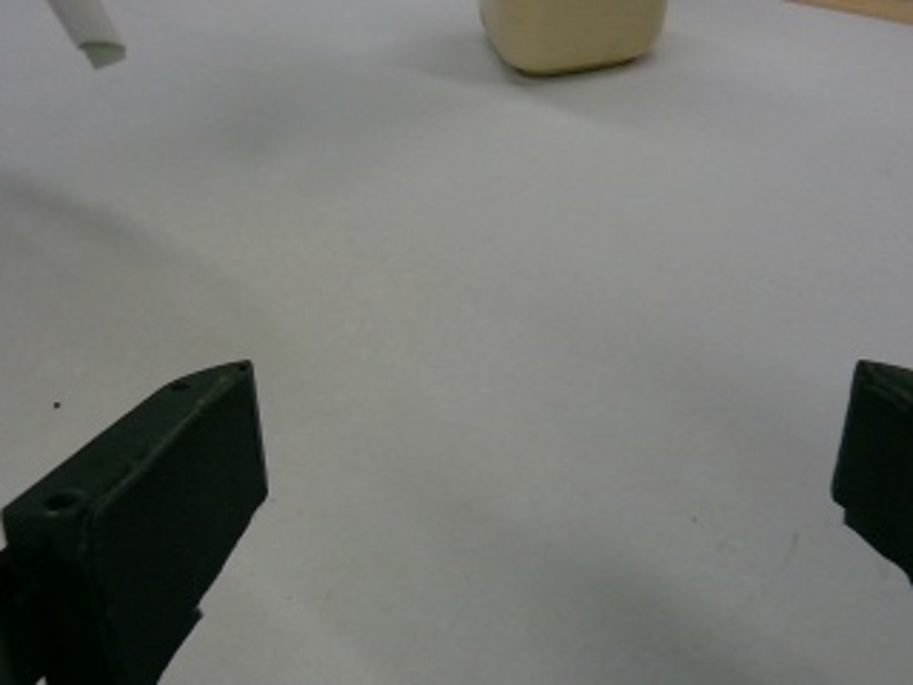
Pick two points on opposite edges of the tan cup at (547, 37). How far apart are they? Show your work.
Actual span ≈ 8.1 cm
Edges: (489, 37), (657, 37)
Span in the image = 657 − 489 = 168 px
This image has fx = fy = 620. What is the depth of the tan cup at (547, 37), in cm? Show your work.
Distance from the camera = focal length × actual span / span in the image = 620 × 8.1 / 168 = 29.9 cm
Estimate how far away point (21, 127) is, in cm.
30.2
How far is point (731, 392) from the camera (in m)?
0.17
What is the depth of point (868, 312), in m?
0.19
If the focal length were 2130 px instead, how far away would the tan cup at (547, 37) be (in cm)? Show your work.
Distance from the camera = focal length × actual span / span in the image = 2130 × 8.1 / 168 = 102.7 cm
